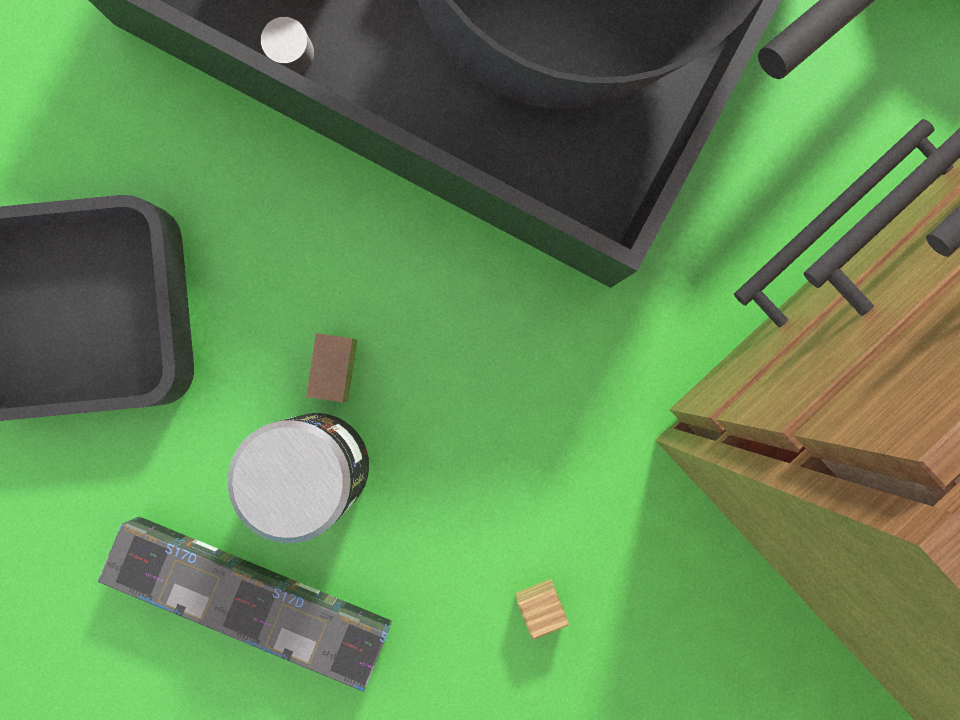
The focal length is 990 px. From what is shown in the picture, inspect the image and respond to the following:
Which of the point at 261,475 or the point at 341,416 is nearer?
the point at 261,475

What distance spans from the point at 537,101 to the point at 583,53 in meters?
0.048

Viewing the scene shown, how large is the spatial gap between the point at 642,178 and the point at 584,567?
0.279 m

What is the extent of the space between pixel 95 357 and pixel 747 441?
45.0 centimetres

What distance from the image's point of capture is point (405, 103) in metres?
0.701

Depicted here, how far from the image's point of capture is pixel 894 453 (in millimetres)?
315

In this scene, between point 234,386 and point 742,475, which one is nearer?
point 742,475

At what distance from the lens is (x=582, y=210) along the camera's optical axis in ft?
2.297

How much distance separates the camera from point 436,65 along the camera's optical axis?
0.701 metres

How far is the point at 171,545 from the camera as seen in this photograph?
0.665m

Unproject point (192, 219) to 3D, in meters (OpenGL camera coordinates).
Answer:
(-0.204, 0.100, -0.703)

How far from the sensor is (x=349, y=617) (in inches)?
26.21

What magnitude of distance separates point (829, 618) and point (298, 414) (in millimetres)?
384

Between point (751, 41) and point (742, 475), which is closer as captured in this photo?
point (742, 475)

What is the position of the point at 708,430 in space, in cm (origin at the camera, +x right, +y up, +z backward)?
(14.4, -4.4, -62.2)

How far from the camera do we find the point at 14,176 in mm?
703

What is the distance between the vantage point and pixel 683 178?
0.583 meters
